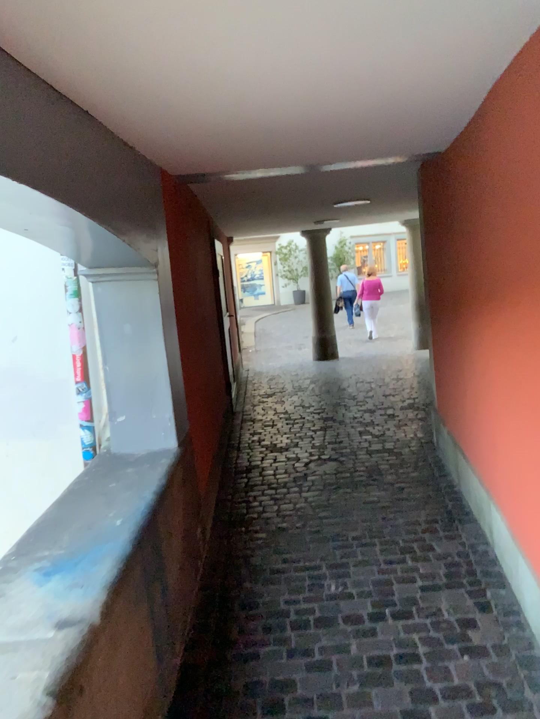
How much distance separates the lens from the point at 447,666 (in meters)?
2.08

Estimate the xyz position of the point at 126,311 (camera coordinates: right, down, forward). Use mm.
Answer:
(-643, -180, 2711)

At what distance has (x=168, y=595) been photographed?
224cm

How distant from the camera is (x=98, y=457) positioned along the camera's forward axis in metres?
2.84

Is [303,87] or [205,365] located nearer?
[303,87]

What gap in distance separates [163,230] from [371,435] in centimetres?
284

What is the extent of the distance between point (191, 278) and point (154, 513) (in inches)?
76.8

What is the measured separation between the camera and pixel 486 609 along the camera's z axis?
240 centimetres

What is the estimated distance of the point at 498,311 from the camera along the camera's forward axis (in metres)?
2.38

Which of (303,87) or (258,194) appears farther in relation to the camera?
(258,194)

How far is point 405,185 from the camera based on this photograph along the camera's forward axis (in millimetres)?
3967

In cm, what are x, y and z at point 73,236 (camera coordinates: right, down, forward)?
(-67, -40, 206)

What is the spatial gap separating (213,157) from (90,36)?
149cm

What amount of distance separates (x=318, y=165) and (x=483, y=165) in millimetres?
1098

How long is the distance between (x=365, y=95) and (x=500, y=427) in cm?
143

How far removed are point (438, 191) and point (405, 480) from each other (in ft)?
5.99

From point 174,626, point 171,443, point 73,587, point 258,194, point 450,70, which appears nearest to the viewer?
point 73,587

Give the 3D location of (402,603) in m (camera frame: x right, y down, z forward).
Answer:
(0.55, 1.05, 2.48)

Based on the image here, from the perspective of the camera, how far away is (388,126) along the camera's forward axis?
2.41 metres

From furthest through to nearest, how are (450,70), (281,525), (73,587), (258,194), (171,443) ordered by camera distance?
(258,194) > (281,525) > (171,443) > (450,70) > (73,587)

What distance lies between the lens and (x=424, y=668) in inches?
81.9

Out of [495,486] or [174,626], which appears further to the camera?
[495,486]

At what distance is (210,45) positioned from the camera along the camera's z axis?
1436mm
